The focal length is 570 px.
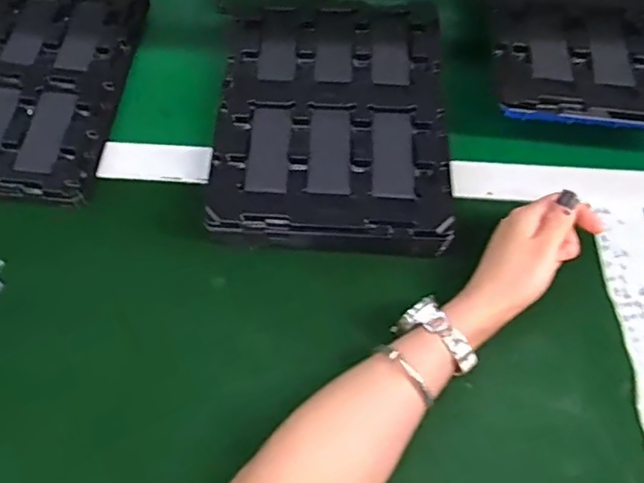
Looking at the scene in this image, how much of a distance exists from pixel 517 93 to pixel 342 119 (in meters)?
0.163

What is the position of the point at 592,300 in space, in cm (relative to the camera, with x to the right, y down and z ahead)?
(23.4, 4.9, 51.9)

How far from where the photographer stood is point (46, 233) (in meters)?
0.518

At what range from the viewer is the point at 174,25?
2.016ft

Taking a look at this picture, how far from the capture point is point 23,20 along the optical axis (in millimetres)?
593

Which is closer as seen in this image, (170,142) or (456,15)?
(170,142)

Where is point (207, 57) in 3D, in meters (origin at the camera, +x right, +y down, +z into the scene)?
(-0.122, -0.197, 0.585)

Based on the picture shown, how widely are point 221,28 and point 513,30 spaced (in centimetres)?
30.3

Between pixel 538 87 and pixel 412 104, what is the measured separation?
0.383ft

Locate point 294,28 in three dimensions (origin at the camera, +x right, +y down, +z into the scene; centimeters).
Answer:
(-3.0, -22.8, 58.7)

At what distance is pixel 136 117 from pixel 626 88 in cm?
47.9

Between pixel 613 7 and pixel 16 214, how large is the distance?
2.012 feet

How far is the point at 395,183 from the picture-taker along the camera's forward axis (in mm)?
515

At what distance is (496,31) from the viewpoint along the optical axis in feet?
1.913

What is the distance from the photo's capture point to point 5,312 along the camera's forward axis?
501 millimetres

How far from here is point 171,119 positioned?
57.1 centimetres

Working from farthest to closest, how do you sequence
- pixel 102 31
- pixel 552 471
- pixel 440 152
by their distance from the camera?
1. pixel 102 31
2. pixel 440 152
3. pixel 552 471

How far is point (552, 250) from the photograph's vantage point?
0.467 meters

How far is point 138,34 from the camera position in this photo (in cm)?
61.8

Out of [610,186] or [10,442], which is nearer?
[10,442]

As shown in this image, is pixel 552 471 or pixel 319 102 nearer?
pixel 552 471

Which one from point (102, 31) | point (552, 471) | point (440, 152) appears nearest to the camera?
point (552, 471)

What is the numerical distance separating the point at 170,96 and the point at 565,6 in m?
0.417
